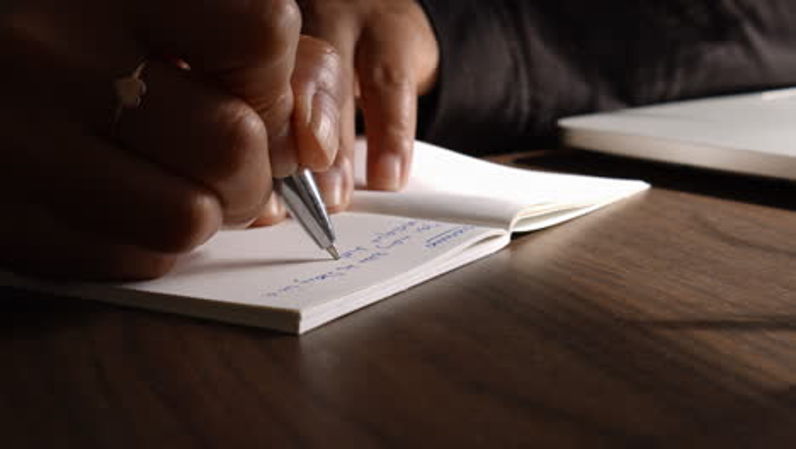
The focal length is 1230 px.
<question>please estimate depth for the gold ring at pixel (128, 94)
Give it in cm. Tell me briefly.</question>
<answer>The estimated depth of the gold ring at pixel (128, 94) from the camera is 32.7 centimetres.</answer>
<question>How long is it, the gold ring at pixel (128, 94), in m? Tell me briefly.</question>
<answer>Lengthwise, the gold ring at pixel (128, 94) comes in at around 0.020 metres.</answer>
